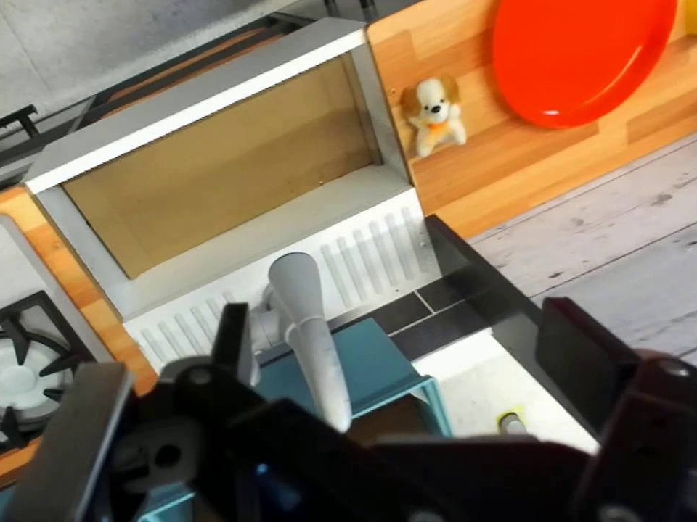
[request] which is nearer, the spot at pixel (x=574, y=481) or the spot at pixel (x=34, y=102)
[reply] spot at pixel (x=574, y=481)
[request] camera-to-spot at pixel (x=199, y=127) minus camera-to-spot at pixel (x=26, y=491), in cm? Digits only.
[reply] 47.2
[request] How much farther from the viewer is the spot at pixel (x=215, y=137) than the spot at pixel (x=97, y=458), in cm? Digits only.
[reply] 47.5
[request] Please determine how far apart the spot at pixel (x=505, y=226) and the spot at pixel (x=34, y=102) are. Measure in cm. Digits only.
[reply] 82.5
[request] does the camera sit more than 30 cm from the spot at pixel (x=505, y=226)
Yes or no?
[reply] Yes.
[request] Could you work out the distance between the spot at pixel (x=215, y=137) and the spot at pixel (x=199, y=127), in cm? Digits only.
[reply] 1.9
